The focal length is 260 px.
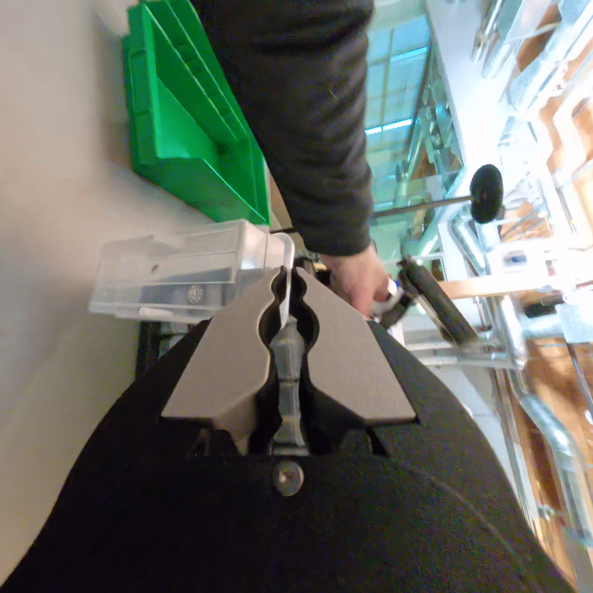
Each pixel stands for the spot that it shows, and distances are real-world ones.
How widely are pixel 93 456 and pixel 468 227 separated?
4462 mm

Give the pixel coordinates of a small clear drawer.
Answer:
(179, 273)

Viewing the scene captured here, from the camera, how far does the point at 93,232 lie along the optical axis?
0.27 m

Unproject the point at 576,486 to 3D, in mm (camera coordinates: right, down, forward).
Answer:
(2590, 1762, 2529)

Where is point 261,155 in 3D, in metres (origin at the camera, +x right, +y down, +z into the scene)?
(-0.080, -0.315, 0.587)

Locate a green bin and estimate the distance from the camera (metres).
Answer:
(186, 123), 0.469 metres

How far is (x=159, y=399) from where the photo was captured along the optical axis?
66 millimetres

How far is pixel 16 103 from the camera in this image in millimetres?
214

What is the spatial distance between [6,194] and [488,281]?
3.36m

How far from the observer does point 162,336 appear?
1.043ft

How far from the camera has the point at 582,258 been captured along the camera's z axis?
2280 millimetres

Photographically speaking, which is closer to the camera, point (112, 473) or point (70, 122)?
point (112, 473)

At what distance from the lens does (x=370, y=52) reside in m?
4.64

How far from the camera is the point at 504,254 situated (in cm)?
297.4

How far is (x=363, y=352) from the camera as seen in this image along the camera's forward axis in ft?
0.27

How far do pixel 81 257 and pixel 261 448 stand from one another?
255mm

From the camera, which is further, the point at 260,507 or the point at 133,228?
the point at 133,228

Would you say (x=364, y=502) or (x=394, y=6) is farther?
(x=394, y=6)

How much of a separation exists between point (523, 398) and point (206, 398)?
417.3 centimetres
